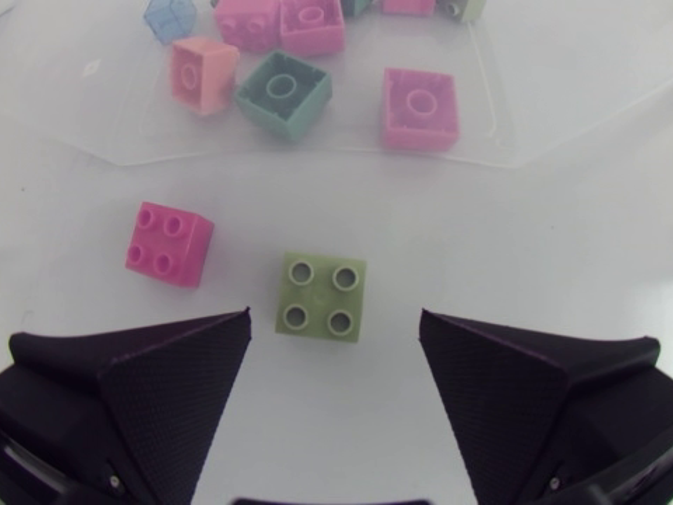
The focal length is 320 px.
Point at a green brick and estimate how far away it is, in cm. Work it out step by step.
Location: (321, 296)
Opposite edges: (281, 292), (362, 302)
Span in pixels = √((362 − 281)² + (302 − 292)²) = 82 px
Real span ≈ 3.0 cm
Distance from the camera = focal length × real span ÷ span in pixels = 320 × 3.0 ÷ 82 = 11.7 cm
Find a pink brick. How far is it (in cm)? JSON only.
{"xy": [167, 241], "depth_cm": 11.9}
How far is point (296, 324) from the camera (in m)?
0.11
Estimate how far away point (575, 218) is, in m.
0.14
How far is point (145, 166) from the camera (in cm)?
14.7
